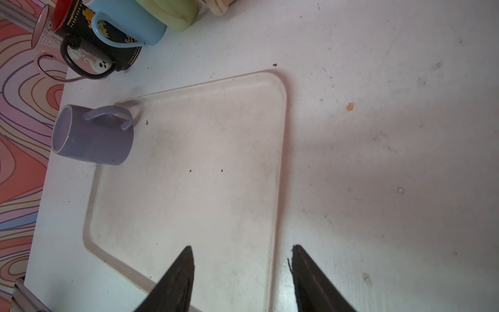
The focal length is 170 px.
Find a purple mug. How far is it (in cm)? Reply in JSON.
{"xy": [92, 137], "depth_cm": 27.4}
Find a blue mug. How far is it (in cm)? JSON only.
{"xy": [123, 13], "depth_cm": 27.9}
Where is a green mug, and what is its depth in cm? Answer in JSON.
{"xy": [175, 13], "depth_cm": 27.1}
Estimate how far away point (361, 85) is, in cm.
16.1
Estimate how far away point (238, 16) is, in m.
0.251
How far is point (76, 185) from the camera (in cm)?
41.6
